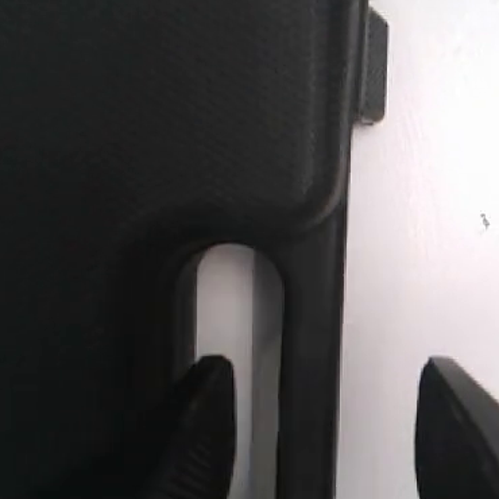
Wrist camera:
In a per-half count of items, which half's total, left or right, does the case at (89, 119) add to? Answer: Left
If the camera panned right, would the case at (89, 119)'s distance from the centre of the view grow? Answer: Yes
